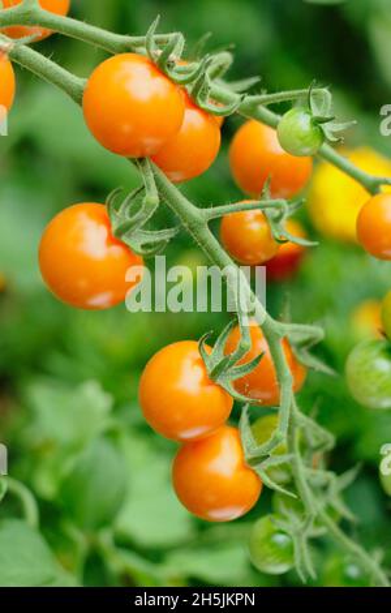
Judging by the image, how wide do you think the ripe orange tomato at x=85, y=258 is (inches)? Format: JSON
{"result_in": 1.0}
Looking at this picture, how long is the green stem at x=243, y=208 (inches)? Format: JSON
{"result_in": 0.8}
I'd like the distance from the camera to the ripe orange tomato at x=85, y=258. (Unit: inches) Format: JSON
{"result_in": 14.2}
